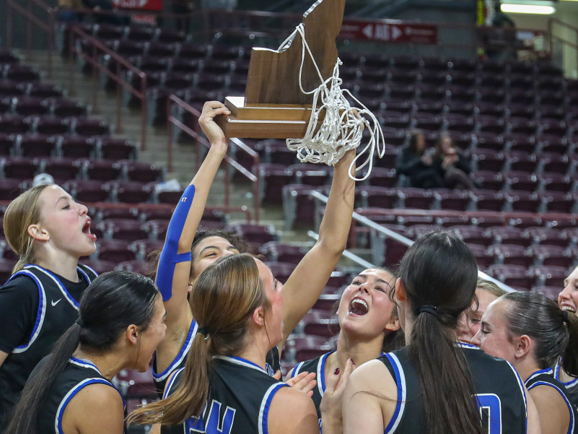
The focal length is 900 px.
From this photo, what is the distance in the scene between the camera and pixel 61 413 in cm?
215

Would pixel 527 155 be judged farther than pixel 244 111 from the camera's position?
Yes

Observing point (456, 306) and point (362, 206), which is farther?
point (362, 206)

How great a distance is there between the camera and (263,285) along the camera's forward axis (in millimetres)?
2098

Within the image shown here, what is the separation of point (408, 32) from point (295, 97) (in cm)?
1349

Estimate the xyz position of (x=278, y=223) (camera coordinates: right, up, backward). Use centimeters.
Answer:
(-12, -7, -983)

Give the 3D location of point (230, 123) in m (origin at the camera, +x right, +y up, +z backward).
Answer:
(-0.16, 0.25, -2.45)

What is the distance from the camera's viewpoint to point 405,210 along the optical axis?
8.98 metres

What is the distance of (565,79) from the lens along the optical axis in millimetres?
15093

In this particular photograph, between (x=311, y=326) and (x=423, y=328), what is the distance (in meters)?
5.08

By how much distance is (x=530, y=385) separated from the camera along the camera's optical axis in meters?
2.31

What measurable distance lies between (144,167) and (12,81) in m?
3.03

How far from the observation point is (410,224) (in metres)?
9.21

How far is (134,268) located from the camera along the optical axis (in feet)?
23.5

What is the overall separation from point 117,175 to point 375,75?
5224 millimetres

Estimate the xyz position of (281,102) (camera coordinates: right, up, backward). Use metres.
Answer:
(-0.02, 0.31, -2.48)

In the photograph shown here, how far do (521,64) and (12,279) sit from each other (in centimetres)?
1376

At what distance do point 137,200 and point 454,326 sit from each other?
25.5 ft

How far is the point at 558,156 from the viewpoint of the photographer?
1177 centimetres

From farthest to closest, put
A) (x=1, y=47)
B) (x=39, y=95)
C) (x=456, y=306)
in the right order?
(x=1, y=47)
(x=39, y=95)
(x=456, y=306)

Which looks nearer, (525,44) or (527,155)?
(527,155)

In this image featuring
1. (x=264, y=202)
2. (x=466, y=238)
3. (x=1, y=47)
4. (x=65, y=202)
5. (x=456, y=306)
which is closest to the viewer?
(x=456, y=306)

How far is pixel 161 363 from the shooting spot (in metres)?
2.56
